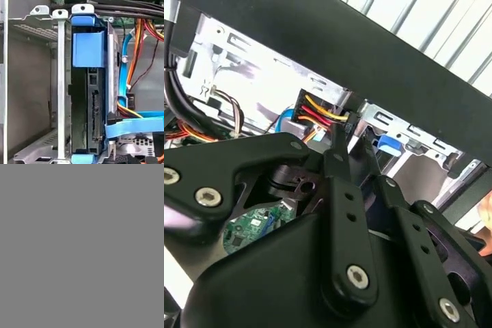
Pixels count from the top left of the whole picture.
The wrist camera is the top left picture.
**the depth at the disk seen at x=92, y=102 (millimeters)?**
approximately 197 millimeters

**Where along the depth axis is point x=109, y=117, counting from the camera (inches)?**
approximately 6.1 inches

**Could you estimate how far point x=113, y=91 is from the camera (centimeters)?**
approximately 20.4 centimeters

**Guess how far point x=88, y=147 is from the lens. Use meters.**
approximately 0.197 meters

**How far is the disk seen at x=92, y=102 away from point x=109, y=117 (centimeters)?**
approximately 4.2 centimeters

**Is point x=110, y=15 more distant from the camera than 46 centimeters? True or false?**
false

